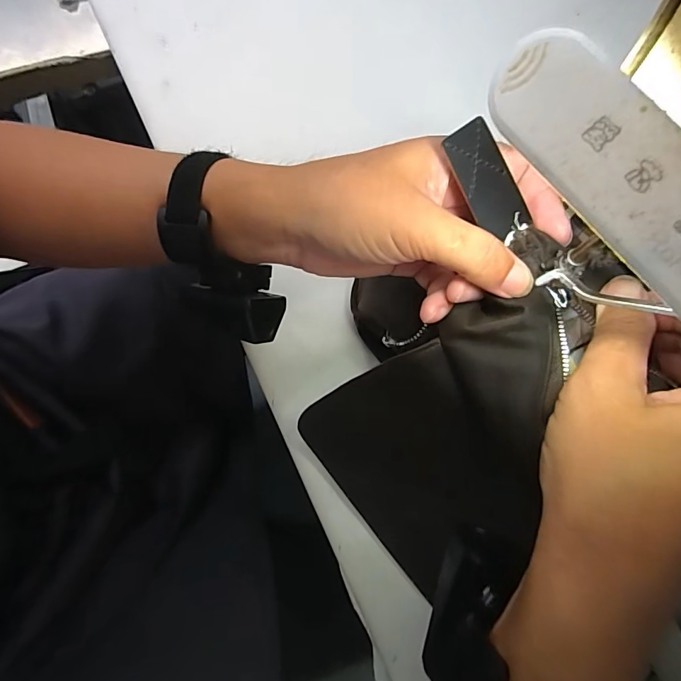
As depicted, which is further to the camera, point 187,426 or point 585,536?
point 187,426

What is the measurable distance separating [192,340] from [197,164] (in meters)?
0.294

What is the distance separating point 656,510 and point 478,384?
0.299 ft

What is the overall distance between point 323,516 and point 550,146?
0.929 feet

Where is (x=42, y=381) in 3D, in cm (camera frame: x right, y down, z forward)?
(-29.1, 4.0, 42.5)

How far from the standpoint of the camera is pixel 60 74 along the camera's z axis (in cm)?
42.4

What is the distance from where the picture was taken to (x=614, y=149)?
3.71 inches

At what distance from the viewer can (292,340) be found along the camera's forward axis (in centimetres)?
34.2

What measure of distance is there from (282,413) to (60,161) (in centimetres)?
21.4

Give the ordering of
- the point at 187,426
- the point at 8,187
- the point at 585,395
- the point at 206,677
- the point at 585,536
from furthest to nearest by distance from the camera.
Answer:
1. the point at 187,426
2. the point at 206,677
3. the point at 8,187
4. the point at 585,395
5. the point at 585,536

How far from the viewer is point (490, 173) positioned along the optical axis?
0.659ft

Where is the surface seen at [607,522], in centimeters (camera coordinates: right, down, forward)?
(8.6, 5.9, 14.0)

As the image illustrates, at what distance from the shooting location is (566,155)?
0.324ft

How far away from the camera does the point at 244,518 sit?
50.8 centimetres

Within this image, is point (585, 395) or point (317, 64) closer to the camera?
point (585, 395)

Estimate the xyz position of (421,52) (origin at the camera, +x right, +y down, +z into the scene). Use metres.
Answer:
(0.085, -0.303, 0.456)

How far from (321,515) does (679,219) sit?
11.19 inches

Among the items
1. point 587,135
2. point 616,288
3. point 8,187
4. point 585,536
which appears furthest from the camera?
point 8,187

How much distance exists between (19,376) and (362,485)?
1.144ft

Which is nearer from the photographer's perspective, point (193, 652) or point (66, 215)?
point (66, 215)

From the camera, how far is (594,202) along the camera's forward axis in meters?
0.098

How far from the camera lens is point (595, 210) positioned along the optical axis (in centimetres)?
9.9

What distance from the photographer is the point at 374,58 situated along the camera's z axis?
45.5cm
